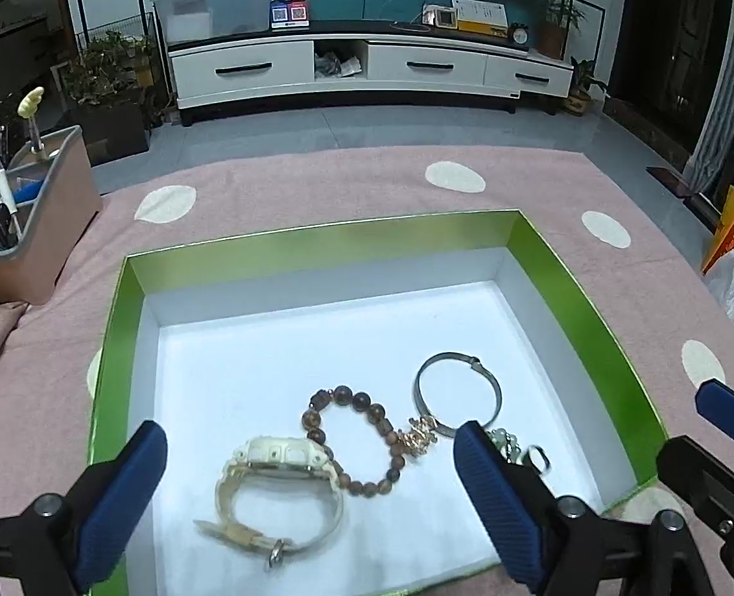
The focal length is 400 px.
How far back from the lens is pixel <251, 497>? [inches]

I'd estimate 7.5 inches.

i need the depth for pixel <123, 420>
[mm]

I'd estimate 170 millimeters.

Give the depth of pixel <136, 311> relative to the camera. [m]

About 0.217 meters.

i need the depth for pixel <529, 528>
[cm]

Roughly 6.5 centimeters from the viewpoint.

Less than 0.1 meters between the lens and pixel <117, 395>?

no

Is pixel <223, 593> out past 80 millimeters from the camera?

yes

